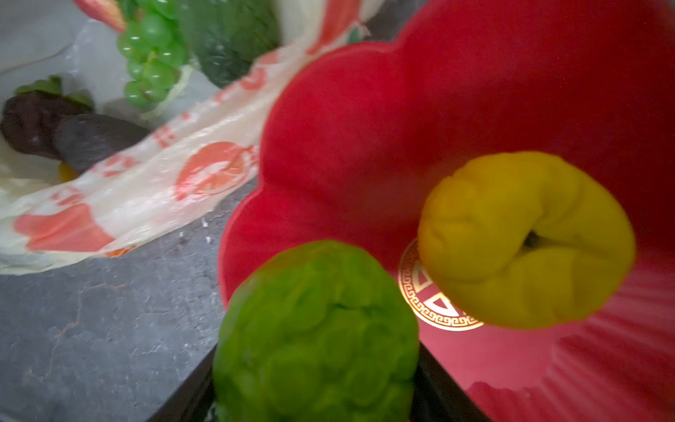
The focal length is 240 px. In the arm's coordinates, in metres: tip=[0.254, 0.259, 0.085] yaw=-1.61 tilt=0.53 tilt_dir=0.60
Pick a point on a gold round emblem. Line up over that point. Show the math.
Gold round emblem: pixel (430, 304)
Where the gripper would land: (356, 284)
Offset right in the image ≈ 0.047 m
Offset up in the image ≈ -0.007 m
Image right, in the arm's axes = (cos(yaw), sin(yaw)) = (cos(-1.61), sin(-1.61)) = (-0.039, -0.999)
Image up, in the arm's axes = (-sin(yaw), cos(yaw)) = (0.999, -0.039)
Move = offset right × image right + offset up × image up = 0.047 × (-0.039, -0.999) + (-0.007) × (0.999, -0.039) = (-0.009, -0.047) m
Target = tip + move = (0.254, 0.259) + (-0.009, -0.047) = (0.245, 0.212) m
Length of the move = √((-0.009)² + (-0.047)²) = 0.048 m
Lined up before moving (within 0.02 m)? 0.048 ≥ 0.02, so no
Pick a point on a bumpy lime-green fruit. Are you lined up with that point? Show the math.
Bumpy lime-green fruit: pixel (317, 352)
Where the gripper would land: (356, 284)
Offset right in the image ≈ 0.010 m (as if seen from straight overhead; perspective puts the point's pixel left of the landing spot)
Offset up in the image ≈ 0.017 m (as if seen from straight overhead; perspective puts the point's pixel below the landing spot)
Image right, in the arm's axes = (cos(yaw), sin(yaw)) = (cos(-1.61), sin(-1.61)) = (-0.039, -0.999)
Image up, in the arm's axes = (-sin(yaw), cos(yaw)) = (0.999, -0.039)
Move = offset right × image right + offset up × image up = 0.010 × (-0.039, -0.999) + 0.017 × (0.999, -0.039) = (0.017, -0.011) m
Target = tip + move = (0.254, 0.259) + (0.017, -0.011) = (0.271, 0.248) m
Length of the move = √(0.017² + (-0.011)²) = 0.02025 m
Lined up (within 0.02 m)? 0.02025 ≥ 0.02, so no
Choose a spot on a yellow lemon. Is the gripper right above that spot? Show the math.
Yellow lemon: pixel (526, 245)
Where the gripper would land: (356, 284)
Offset right in the image ≈ 0.074 m
Offset up in the image ≈ 0.039 m
Image right, in the arm's axes = (cos(yaw), sin(yaw)) = (cos(-1.61), sin(-1.61)) = (-0.039, -0.999)
Image up, in the arm's axes = (-sin(yaw), cos(yaw)) = (0.999, -0.039)
Move = offset right × image right + offset up × image up = 0.074 × (-0.039, -0.999) + 0.039 × (0.999, -0.039) = (0.036, -0.075) m
Target = tip + move = (0.254, 0.259) + (0.036, -0.075) = (0.290, 0.184) m
Length of the move = √(0.036² + (-0.075)²) = 0.083 m
Lined up (within 0.02 m)? 0.083 ≥ 0.02, so no
